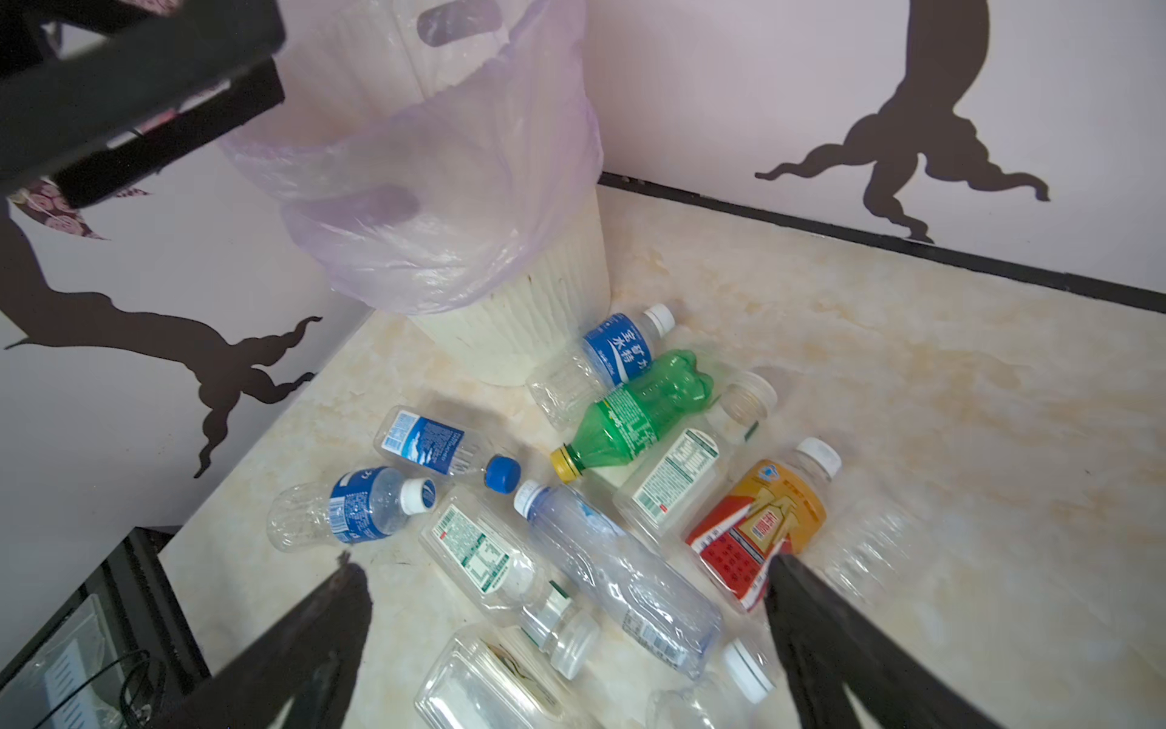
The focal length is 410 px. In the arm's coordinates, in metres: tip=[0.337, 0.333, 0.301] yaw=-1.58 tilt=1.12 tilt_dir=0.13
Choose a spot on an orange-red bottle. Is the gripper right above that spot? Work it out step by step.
Orange-red bottle: at (756, 524)
Going straight down, the gripper lands at: (655, 636)
Offset right in the image ≈ 0.080 m
Offset up in the image ≈ 0.060 m
Image right, in the arm's axes = (cos(yaw), sin(yaw)) = (cos(-1.58), sin(-1.58)) = (-0.009, -1.000)
Image up, in the arm's axes = (-sin(yaw), cos(yaw)) = (1.000, -0.009)
Move = offset right · image right + offset up · image up = 0.080 · (-0.009, -1.000) + 0.060 · (1.000, -0.009) = (0.059, -0.081) m
New position = tip + move = (0.337, 0.333) + (0.059, -0.081) = (0.396, 0.252) m
Distance to move = √(0.059² + (-0.081)²) = 0.100 m
Lined up (within 0.02 m)? 0.100 ≥ 0.02, so no
